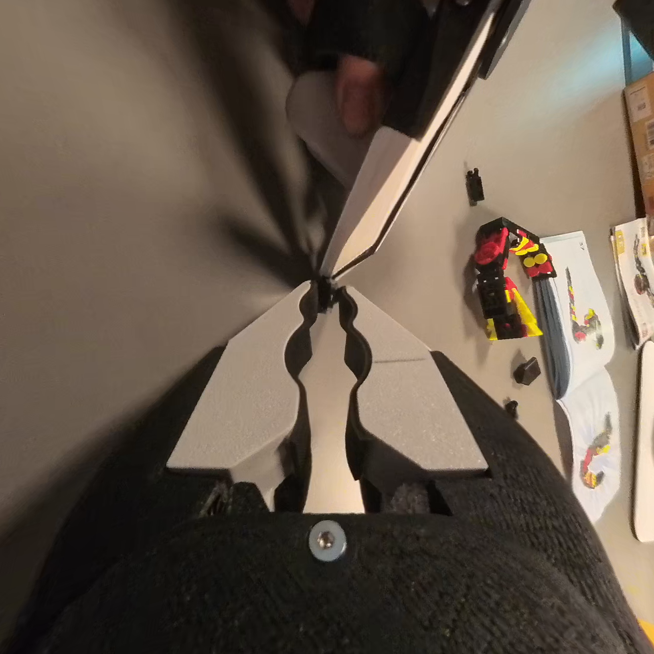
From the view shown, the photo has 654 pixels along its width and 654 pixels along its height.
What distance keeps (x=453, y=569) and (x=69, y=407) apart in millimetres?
119

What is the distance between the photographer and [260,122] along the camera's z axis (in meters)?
0.143

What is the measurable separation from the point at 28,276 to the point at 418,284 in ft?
0.573

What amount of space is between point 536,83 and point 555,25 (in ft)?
0.278

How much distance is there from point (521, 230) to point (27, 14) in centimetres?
26.6

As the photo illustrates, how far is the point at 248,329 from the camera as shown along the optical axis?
105 mm

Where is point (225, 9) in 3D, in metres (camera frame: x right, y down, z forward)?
(-0.044, -0.137, 0.135)

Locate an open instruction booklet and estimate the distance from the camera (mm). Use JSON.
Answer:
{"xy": [578, 306], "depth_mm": 277}

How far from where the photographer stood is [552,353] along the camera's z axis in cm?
26.6

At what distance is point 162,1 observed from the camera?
0.402ft

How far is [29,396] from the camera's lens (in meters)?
0.103

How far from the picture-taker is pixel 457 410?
0.077m

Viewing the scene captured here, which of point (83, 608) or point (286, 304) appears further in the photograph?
point (286, 304)

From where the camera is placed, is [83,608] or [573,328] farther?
[573,328]

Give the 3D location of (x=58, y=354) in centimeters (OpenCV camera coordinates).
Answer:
(-8.7, 0.9, 10.6)

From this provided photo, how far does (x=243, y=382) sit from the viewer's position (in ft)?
0.281

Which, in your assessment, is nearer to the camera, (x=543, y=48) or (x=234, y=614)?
(x=234, y=614)

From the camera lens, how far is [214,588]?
0.153ft
